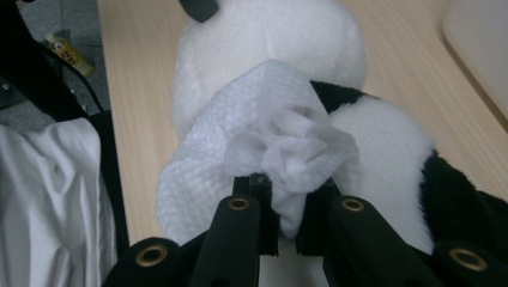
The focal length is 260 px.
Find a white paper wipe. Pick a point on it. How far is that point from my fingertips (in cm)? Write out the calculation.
Where the fingertips would meet: at (274, 163), depth ≈ 11.2 cm
White paper wipe: at (264, 130), depth ≈ 9.1 cm
Forward = object depth - fingertip depth = 9.1 - 11.2 = -2.1 cm
Right of the fingertips ≈ -0.5 cm
Down from the fingertips ≈ -1.3 cm
Total distance = sqrt(forward^2 + right^2 + down^2) = sqrt((-2.1)^2 + (-0.5)^2 + (-1.3)^2) = 2.5 cm
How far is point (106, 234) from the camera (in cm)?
28.7
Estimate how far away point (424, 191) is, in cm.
9.7
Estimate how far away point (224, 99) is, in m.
0.113
